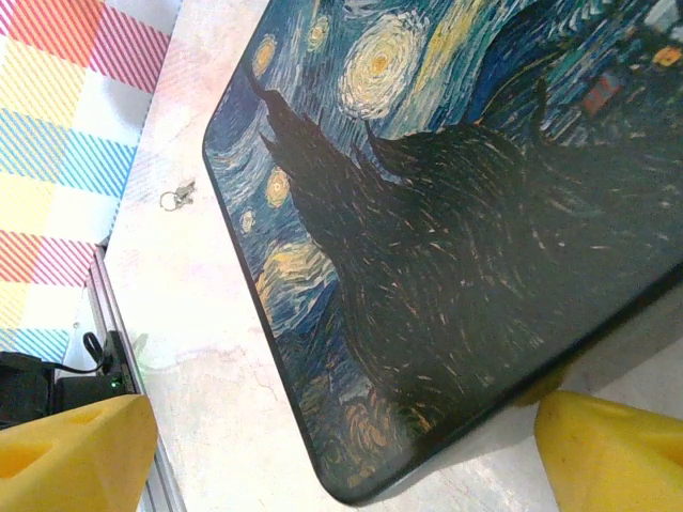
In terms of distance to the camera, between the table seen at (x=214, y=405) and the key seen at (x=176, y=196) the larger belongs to the key.
